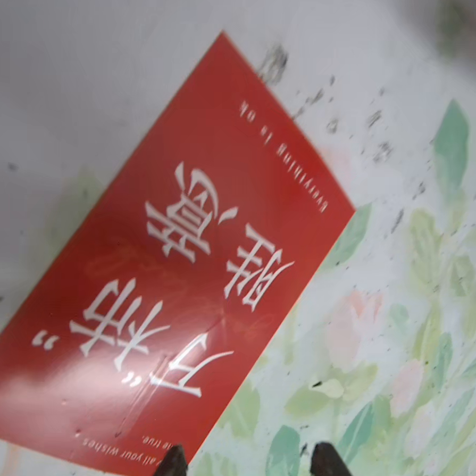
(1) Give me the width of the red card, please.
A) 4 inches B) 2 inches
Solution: A
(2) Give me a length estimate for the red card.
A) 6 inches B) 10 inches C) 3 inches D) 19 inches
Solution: A
